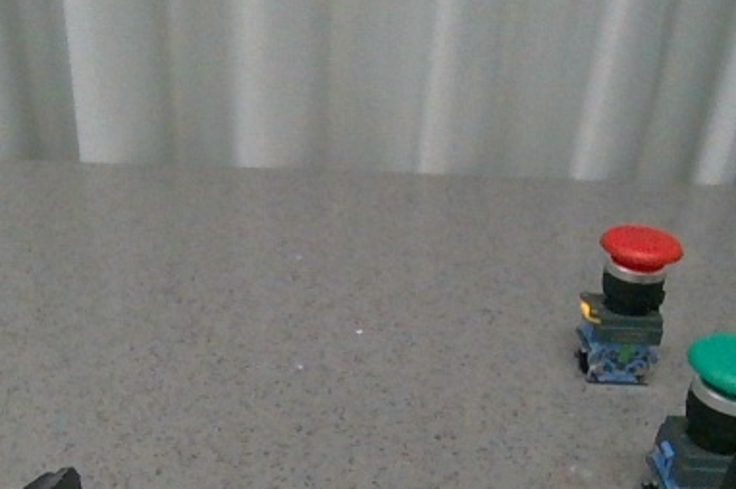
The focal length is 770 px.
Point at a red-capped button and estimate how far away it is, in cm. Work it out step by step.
Position in the image: (640, 247)
Endpoints: (600, 241), (683, 255)
Apparent size = sqrt((683 - 600)^2 + (255 - 241)^2) = 84 px
Real size: about 3.8 cm
Distance from the camera = focal length * real size / apparent size = 770 * 3.8 / 84 = 34.8 cm
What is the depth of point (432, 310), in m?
0.467
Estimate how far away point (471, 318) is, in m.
0.458
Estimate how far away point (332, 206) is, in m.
0.624
